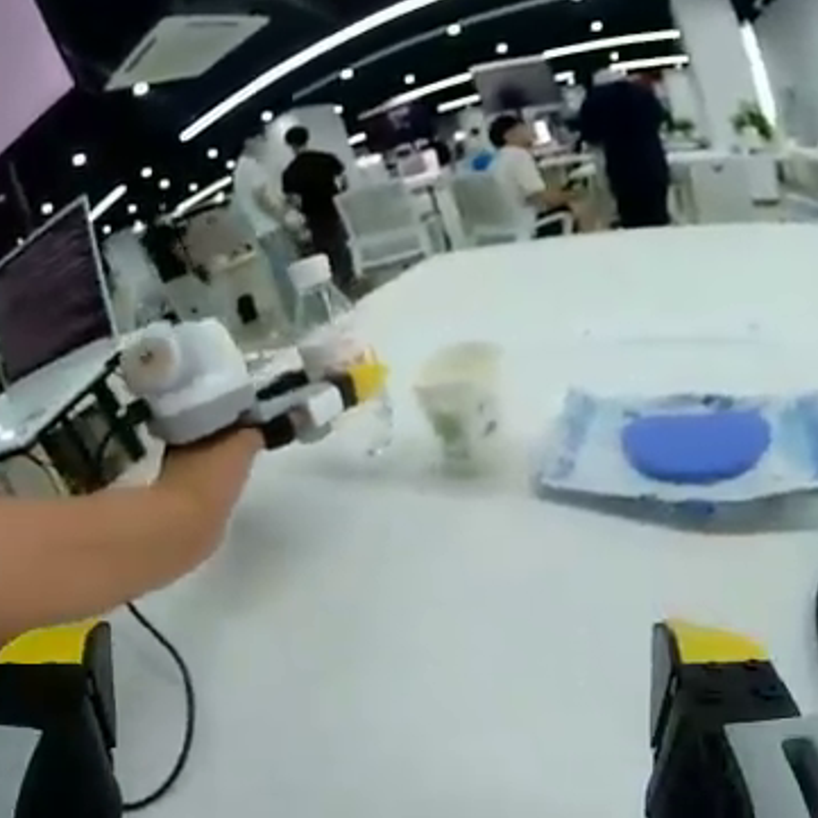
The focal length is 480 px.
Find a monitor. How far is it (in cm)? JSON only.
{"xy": [50, 304], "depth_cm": 62.9}
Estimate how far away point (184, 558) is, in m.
0.265
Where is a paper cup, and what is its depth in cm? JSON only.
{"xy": [458, 388], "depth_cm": 31.9}
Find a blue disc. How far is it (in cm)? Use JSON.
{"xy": [685, 449], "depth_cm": 26.5}
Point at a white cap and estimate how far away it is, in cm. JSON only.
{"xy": [311, 270], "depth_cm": 36.6}
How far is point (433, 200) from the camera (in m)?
3.194
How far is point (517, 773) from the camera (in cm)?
15.5
